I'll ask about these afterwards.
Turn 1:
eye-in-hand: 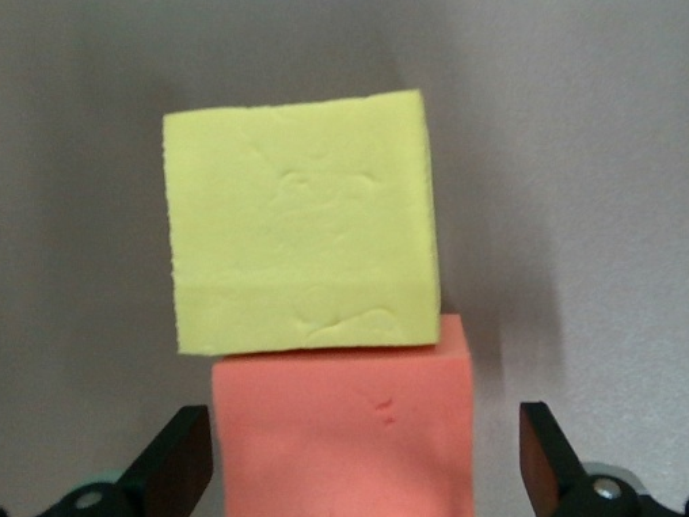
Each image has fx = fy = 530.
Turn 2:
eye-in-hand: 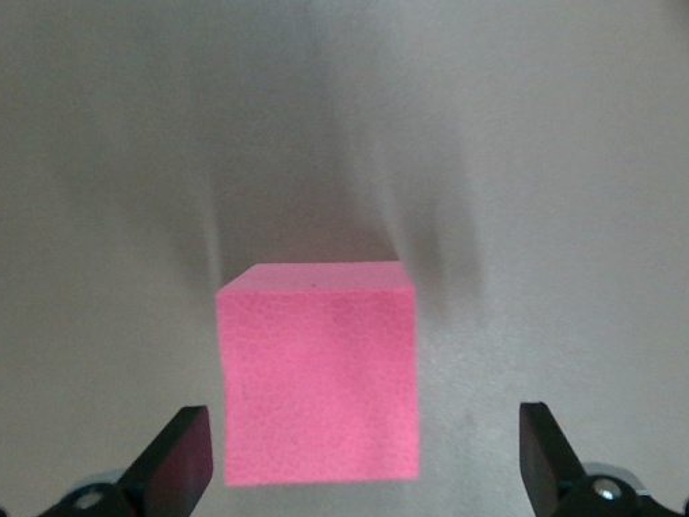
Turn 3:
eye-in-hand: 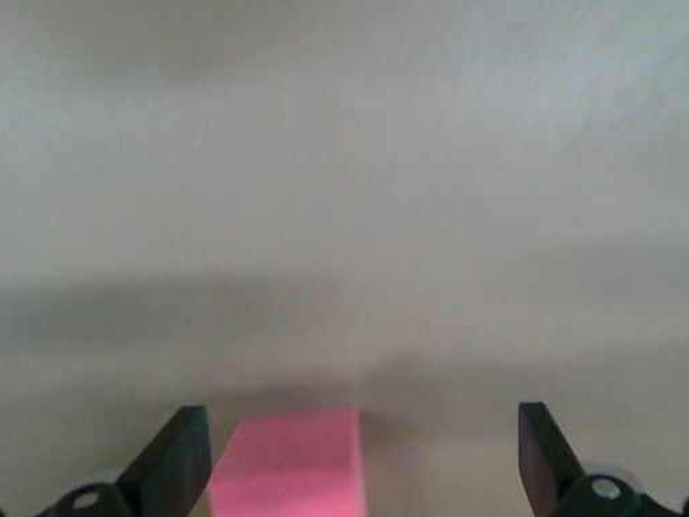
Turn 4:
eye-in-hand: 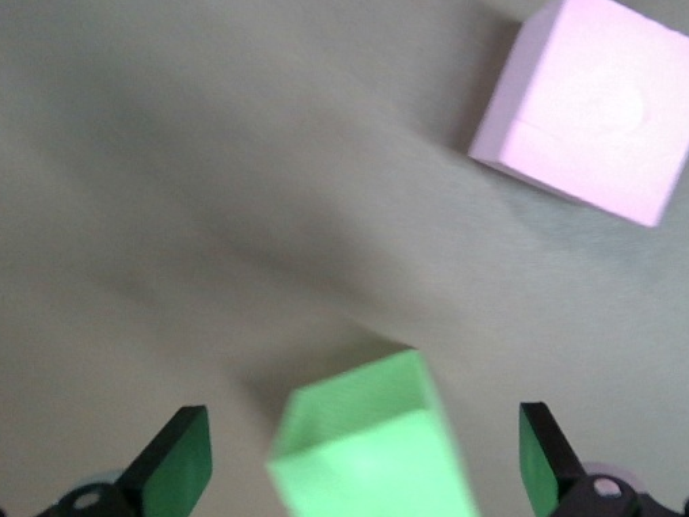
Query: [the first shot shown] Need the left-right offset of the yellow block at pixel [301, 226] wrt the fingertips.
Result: Best guess: 0.013 meters left.
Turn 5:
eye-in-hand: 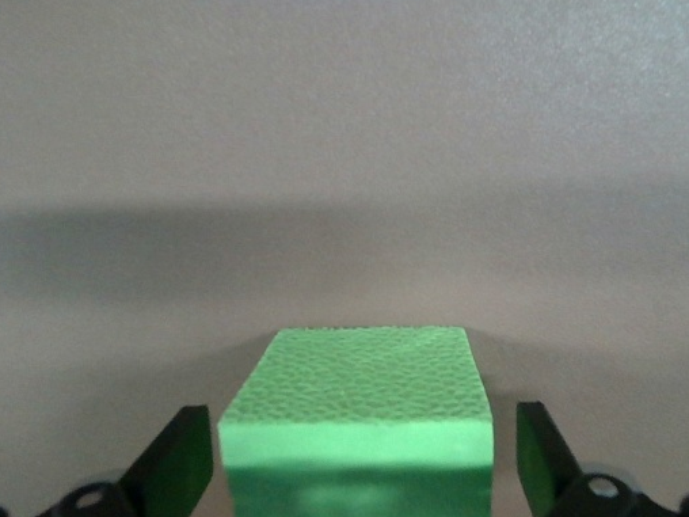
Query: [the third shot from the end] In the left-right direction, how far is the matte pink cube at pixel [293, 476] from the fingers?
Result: Roughly 0.031 meters left.
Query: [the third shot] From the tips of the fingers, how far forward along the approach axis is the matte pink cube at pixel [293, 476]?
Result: Around 0.037 meters forward.
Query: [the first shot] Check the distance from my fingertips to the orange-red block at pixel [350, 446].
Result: Around 0.039 meters to the orange-red block at pixel [350, 446].
